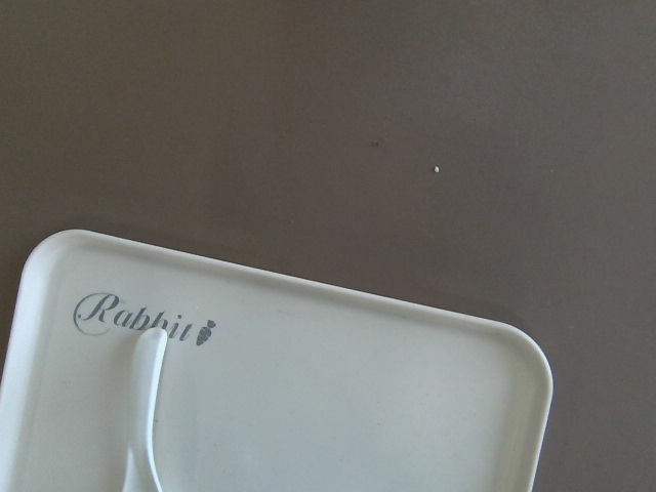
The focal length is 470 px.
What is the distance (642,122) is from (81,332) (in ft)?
1.135

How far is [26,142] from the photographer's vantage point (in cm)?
29.3

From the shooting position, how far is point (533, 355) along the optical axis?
0.846 ft

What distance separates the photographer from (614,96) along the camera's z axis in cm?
26.0

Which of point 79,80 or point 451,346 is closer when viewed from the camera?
point 451,346

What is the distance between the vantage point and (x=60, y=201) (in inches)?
11.47

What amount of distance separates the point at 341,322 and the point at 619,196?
16.9cm

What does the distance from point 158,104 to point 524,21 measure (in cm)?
21.7

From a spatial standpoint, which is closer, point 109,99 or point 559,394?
point 559,394

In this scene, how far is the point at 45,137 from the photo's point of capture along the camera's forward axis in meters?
0.292

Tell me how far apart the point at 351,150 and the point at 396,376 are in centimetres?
13.3

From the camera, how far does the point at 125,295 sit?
28.6 cm

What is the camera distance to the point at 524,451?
0.264 m

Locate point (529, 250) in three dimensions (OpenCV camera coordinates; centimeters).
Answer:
(11.2, 0.3, 26.5)

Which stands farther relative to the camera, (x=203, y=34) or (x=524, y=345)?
(x=203, y=34)

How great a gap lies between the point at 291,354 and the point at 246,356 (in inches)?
1.06

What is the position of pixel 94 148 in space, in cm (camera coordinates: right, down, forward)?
(-14.3, -5.9, 28.9)

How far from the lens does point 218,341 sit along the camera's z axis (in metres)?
0.281

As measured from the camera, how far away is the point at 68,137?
0.291 meters

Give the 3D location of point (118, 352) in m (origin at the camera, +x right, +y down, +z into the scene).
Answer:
(-0.128, 0.065, 0.287)

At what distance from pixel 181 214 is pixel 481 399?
0.668 feet
